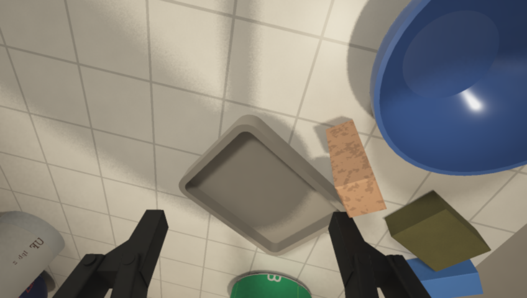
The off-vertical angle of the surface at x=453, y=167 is 1 deg.
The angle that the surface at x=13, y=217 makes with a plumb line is 0 deg.
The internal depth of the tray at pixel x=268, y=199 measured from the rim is 1 cm.
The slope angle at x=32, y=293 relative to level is 81 deg.
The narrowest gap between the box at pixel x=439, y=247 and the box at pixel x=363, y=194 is 6 cm.
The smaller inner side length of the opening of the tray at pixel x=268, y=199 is 7 cm.
